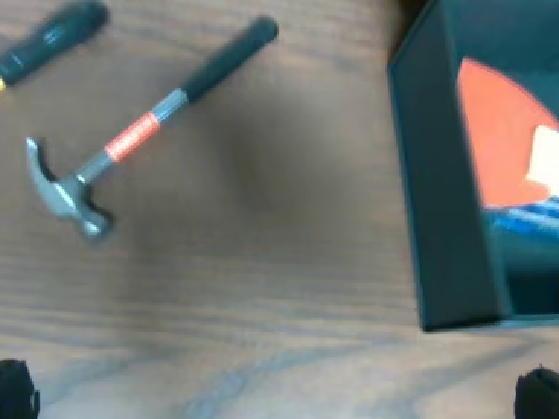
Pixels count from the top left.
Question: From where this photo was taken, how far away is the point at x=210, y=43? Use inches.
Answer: 12.8

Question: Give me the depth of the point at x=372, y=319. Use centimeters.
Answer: 28.7

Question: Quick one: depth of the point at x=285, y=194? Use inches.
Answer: 11.9

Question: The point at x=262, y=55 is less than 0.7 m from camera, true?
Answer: Yes.

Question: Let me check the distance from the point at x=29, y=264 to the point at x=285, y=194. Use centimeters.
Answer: 14.9

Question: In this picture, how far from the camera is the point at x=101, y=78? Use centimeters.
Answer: 30.6

